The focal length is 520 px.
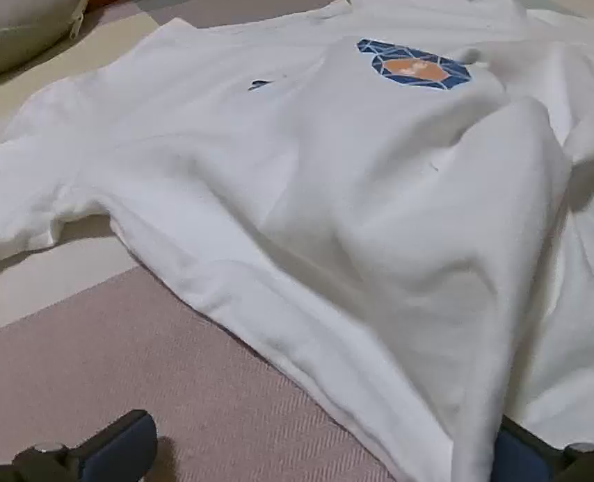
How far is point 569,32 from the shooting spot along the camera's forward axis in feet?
1.276

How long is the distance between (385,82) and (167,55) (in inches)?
9.03

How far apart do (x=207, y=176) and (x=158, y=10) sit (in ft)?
1.089

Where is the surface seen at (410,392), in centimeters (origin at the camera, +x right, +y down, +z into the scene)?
(3.5, 4.7, 15.4)

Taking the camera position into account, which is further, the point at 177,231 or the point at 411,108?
the point at 177,231

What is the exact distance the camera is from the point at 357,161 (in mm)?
166

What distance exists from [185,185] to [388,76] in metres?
0.108

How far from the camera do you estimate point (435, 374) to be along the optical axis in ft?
0.455

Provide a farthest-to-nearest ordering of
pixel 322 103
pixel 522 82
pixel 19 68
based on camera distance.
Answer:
1. pixel 19 68
2. pixel 522 82
3. pixel 322 103

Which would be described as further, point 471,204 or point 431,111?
point 431,111

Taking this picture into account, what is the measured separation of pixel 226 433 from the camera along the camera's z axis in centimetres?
15.3

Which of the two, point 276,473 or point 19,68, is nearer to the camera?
point 276,473

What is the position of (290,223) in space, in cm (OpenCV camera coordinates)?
(-0.2, -0.6, 18.3)

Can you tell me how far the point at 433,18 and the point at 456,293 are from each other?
0.340 metres

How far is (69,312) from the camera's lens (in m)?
0.195

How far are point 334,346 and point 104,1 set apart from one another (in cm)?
53.5

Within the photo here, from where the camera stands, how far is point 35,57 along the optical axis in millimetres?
426

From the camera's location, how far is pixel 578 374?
132mm

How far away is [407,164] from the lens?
162 millimetres

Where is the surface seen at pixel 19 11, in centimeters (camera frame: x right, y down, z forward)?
(-25.2, -21.6, 39.2)

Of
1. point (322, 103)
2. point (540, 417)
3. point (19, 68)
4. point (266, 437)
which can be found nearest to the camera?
point (540, 417)

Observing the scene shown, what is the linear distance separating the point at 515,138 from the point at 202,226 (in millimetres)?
130

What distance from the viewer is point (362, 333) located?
173 mm
